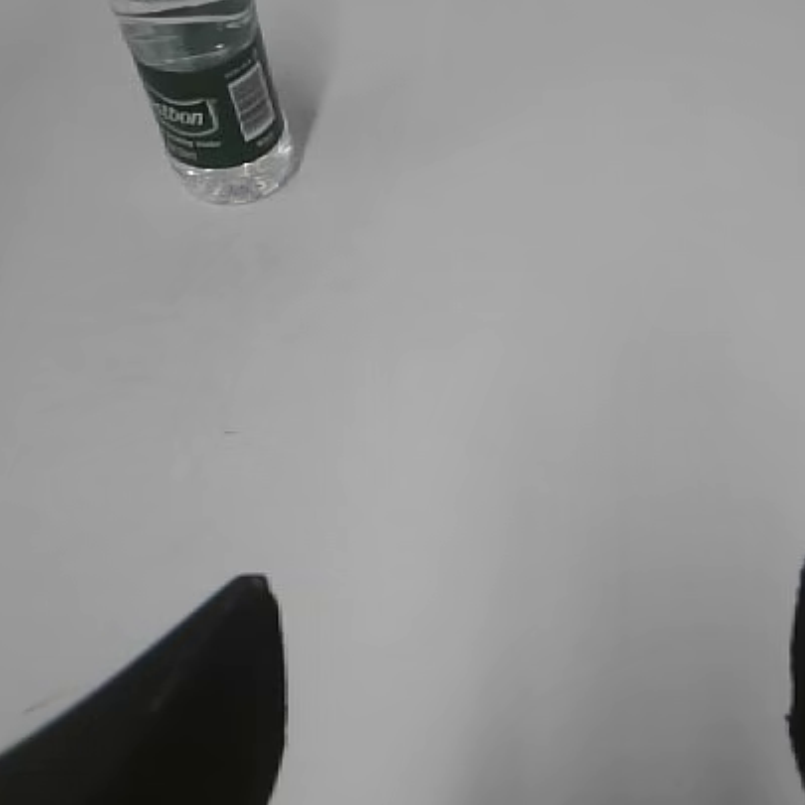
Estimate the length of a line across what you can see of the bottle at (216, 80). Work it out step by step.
True span ≈ 5.3 cm
Edge pixels: (150, 99), (266, 66)
Apparent span = √((266 - 150)² + (99 - 66)²) = 121 px
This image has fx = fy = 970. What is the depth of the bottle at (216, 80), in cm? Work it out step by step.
Distance from the camera = focal length × true span / apparent span = 970 × 5.3 / 121 = 42.5 cm
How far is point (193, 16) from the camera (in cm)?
41.1
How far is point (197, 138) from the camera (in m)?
0.44
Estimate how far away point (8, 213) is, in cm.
47.6
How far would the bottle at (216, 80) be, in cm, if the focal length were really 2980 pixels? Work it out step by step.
Distance from the camera = focal length × true span / apparent span = 2980 × 5.3 / 121 = 130.5 cm
